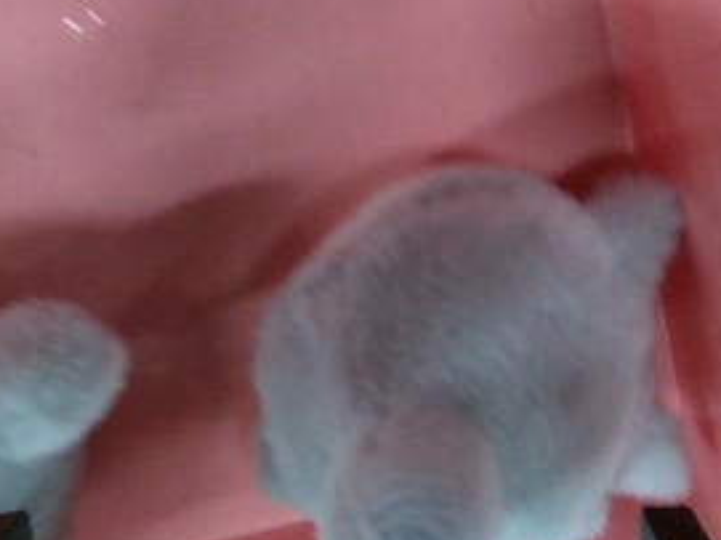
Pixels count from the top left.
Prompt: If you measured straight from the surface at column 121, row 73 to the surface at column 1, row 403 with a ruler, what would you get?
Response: Between the surface at column 121, row 73 and the surface at column 1, row 403, the distance is 0.075m.

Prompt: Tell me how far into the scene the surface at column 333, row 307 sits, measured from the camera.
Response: The image puts the surface at column 333, row 307 at a depth of 0.216m.

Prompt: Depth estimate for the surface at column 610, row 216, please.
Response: The surface at column 610, row 216 sits 0.219m from the camera.

